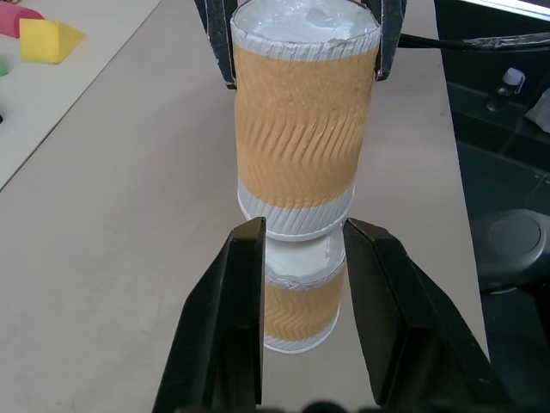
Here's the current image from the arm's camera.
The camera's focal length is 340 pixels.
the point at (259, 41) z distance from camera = 9.6 cm
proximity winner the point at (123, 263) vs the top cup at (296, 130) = the top cup at (296, 130)
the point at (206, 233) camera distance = 26.0 cm
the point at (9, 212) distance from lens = 27.1 cm
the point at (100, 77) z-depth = 37.5 cm
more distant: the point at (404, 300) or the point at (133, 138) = the point at (133, 138)
